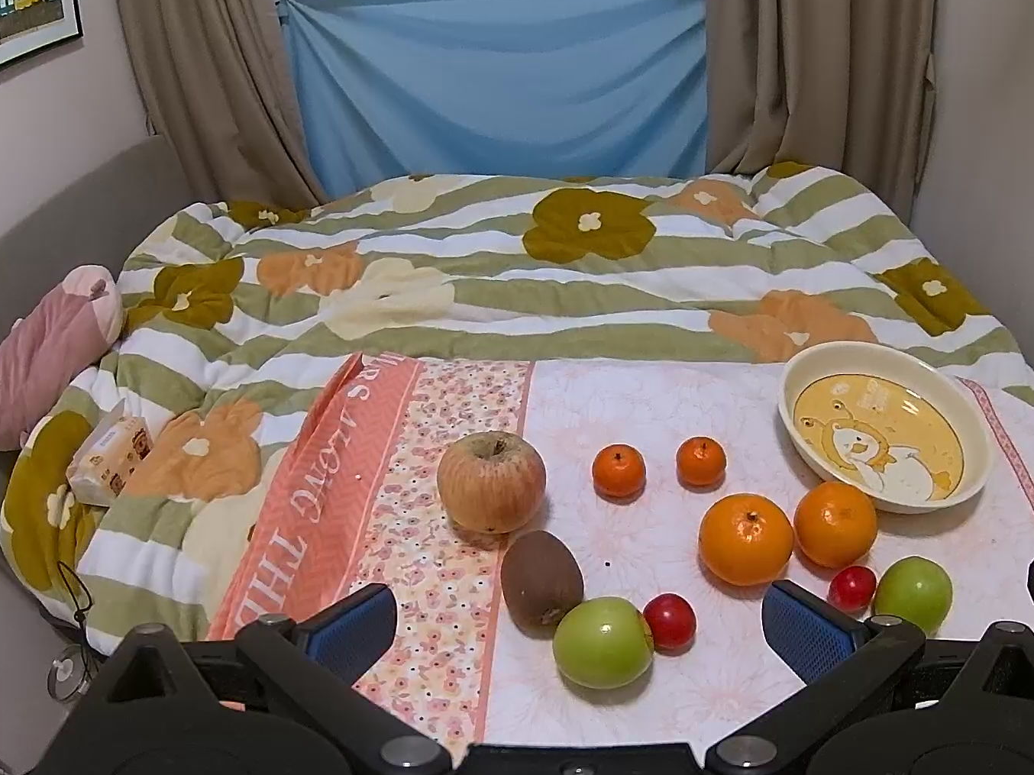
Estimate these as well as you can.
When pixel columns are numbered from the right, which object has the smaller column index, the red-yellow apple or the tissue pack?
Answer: the red-yellow apple
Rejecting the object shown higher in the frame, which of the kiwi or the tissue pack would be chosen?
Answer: the kiwi
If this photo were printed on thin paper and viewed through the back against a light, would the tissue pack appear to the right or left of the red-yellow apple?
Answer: right
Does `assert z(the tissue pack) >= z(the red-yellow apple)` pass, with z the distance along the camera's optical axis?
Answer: yes
